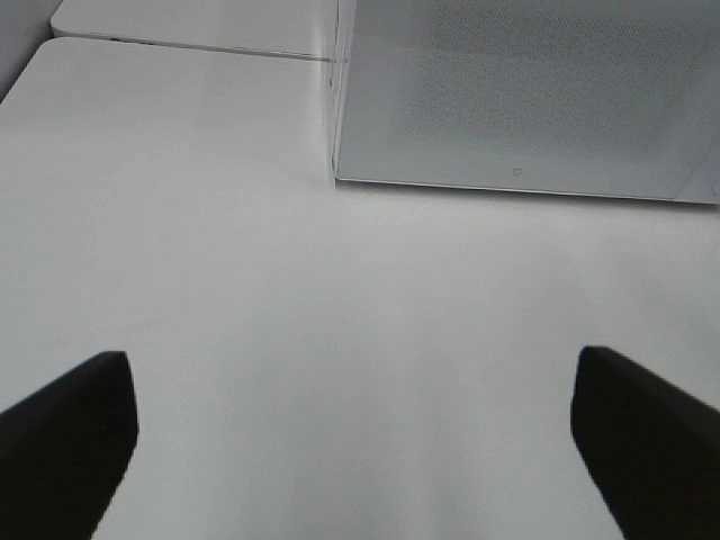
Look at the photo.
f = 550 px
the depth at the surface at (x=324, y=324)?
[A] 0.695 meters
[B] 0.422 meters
B
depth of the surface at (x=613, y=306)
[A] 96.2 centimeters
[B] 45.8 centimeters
B
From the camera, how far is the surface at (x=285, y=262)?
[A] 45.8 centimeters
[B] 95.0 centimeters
A
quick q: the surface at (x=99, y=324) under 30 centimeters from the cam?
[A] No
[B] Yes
A
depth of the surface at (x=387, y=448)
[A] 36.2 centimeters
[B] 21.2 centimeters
A
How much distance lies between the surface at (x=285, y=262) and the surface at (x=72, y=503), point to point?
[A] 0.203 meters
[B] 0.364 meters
B
